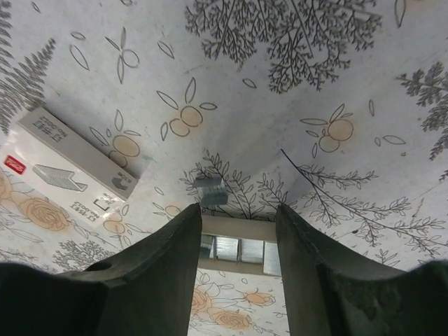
- Is the box seen at column 45, row 154 within a radius of 50 mm around the gripper fingertips?
A) No B) Yes
- A
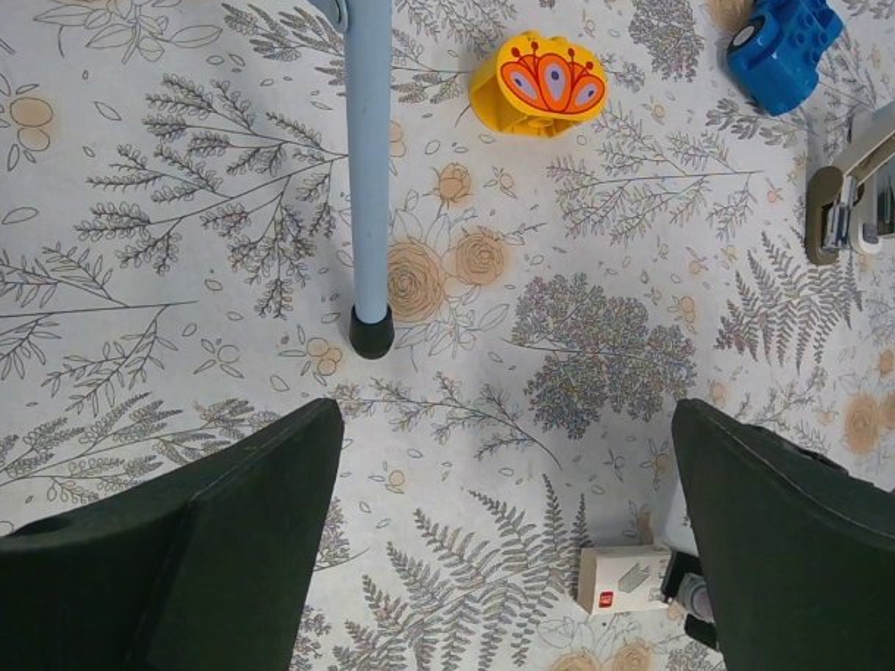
- Is the box seen at column 622, row 568 within a radius of 100 mm around the gripper fingertips?
A) No B) Yes
- A
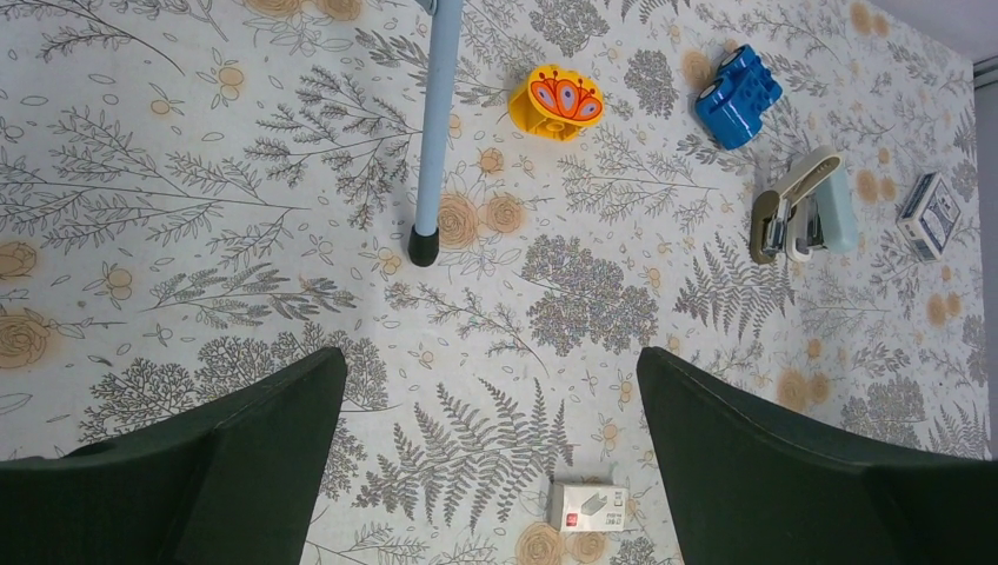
- Is the stapler seen at column 802, row 211 within a radius of 700 mm around the gripper fingertips?
A) Yes B) No
- A
